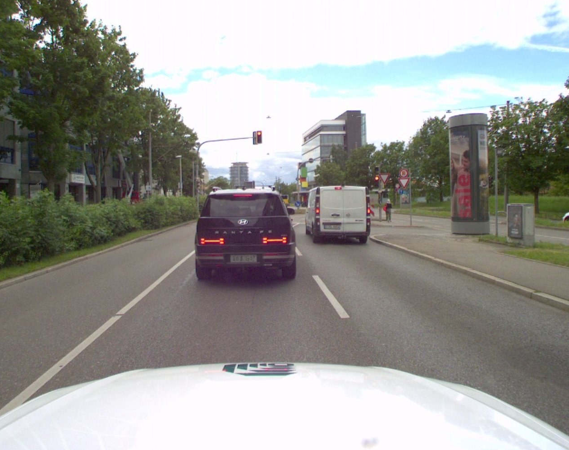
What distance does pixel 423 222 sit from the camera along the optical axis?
106 feet

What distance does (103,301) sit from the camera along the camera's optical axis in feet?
22.1

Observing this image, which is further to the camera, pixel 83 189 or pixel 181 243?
pixel 83 189

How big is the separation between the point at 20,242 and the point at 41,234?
1.07 metres

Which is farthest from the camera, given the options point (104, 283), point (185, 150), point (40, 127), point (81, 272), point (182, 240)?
point (185, 150)

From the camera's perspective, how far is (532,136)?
1513 inches

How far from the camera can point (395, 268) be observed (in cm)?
967

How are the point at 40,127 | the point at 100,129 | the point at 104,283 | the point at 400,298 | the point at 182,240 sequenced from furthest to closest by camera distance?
the point at 100,129, the point at 40,127, the point at 182,240, the point at 104,283, the point at 400,298

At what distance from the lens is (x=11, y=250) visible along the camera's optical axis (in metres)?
9.58

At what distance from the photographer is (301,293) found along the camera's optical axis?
23.7 ft

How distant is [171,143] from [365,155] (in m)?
33.8

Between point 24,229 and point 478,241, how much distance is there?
12926 mm

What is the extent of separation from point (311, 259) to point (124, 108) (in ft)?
90.3

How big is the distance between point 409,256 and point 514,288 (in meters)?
4.21

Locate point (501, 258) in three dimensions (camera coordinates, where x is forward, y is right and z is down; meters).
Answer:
(10.35, 4.84, 0.72)

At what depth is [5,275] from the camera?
28.7 ft

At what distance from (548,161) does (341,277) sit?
38196 millimetres

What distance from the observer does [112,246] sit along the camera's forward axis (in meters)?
14.9

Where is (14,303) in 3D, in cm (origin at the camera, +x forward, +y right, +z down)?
(681, -437, 123)

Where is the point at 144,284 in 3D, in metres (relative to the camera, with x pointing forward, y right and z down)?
(8.03, -2.64, 1.07)

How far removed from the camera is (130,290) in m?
7.45

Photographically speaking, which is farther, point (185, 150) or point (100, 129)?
point (185, 150)

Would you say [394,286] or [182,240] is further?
[182,240]
